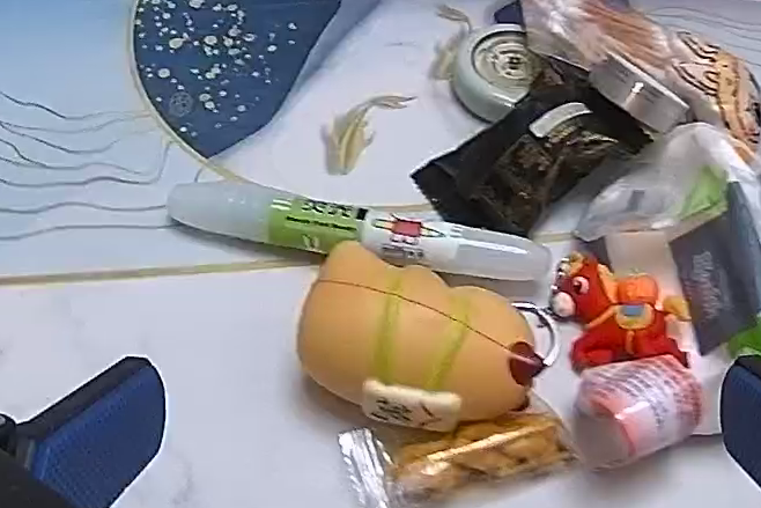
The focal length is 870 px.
Would it be wrong to deny that the snack packet seen at (466, 458) is to the left of the red figure keychain seen at (622, 308), from the camera's perspective?

yes

If the arm was aimed at the red figure keychain seen at (622, 308) but stopped at the snack packet seen at (466, 458), on which side of its target did it miss, left or right?

left

For someone being photographed and looking back at this camera, is the black packet seen at (530, 169) on their right or left?

left

